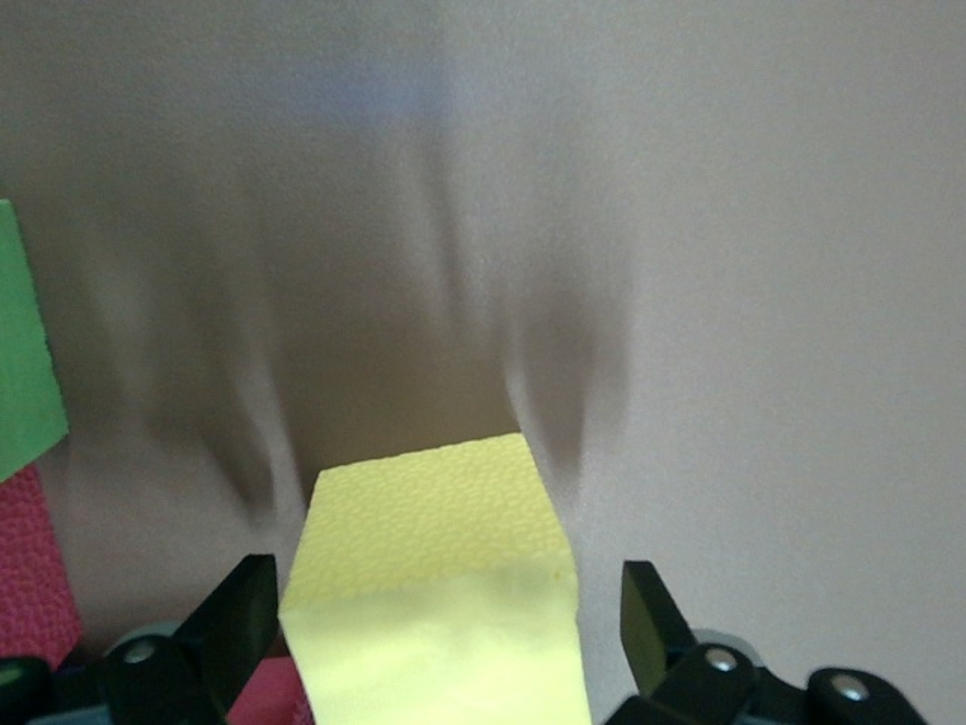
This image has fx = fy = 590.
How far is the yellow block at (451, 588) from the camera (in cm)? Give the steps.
Real size ≈ 5.7 cm
Endpoints: (281, 605), (576, 576)
Size in pixels = √((576 − 281)² + (605 − 576)²) = 296 px
Distance from the camera = focal length × real size ÷ size in pixels = 590 × 5.7 ÷ 296 = 11.4 cm
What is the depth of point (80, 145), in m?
0.134
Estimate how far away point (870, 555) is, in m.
0.202
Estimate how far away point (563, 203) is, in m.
0.151
